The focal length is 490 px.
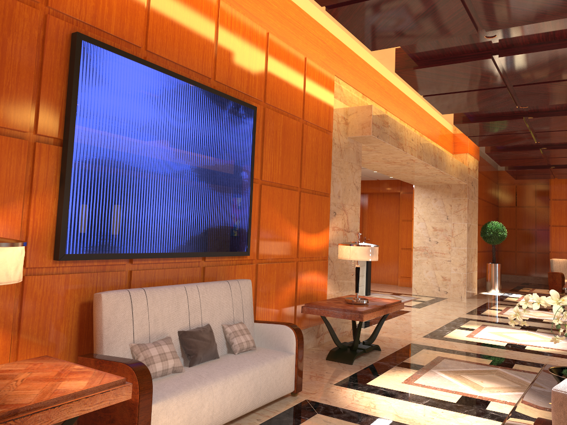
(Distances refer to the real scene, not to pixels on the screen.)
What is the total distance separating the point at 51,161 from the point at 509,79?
16.9 feet

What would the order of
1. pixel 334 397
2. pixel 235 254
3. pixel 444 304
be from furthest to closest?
pixel 444 304 > pixel 235 254 > pixel 334 397

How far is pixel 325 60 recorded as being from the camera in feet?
20.5

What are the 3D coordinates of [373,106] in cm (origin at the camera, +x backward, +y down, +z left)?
(-672, -118, -123)

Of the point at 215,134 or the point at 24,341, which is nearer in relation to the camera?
the point at 24,341

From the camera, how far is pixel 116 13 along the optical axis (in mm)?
3455

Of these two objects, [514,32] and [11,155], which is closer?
[11,155]

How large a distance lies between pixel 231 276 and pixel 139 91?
189 centimetres

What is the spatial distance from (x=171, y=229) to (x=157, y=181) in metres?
0.39

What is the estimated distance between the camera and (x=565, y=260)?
46.9ft

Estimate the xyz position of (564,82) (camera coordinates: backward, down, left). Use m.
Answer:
(-5.80, -1.31, -3.32)

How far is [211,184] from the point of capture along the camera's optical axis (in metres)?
4.24

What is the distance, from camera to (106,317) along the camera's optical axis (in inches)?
120

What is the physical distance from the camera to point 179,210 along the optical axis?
3.90 m

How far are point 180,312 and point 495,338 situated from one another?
17.1 ft

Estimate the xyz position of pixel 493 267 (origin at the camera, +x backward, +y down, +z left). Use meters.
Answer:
(-13.37, 2.02, -5.71)

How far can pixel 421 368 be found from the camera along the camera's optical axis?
16.9 feet

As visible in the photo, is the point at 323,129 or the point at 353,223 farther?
the point at 353,223

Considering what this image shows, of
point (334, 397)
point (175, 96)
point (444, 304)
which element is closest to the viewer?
point (175, 96)

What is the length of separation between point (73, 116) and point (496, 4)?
3.35m

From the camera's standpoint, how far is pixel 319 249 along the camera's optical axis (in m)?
6.03

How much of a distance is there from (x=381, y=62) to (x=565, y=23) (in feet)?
11.9

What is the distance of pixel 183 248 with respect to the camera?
12.9 ft
